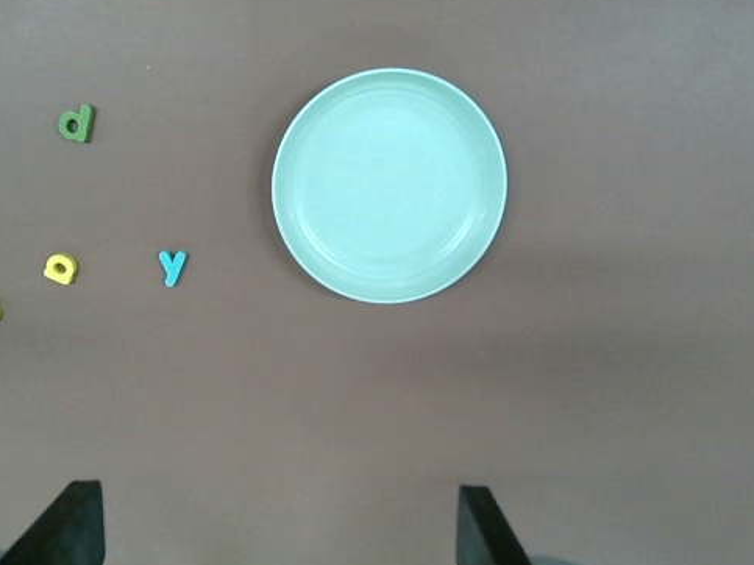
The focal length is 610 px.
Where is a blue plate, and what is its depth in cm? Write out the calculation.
Location: (389, 170)
Edges: (272, 185), (506, 185)
Size in the image = 506 - 272 = 234 px
Actual size ~ 19.9 cm
Depth = focal length * actual size / size in the image = 610 * 19.9 / 234 = 51.9 cm
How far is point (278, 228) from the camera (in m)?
0.518
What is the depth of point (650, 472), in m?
0.620
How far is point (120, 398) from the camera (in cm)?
59.1
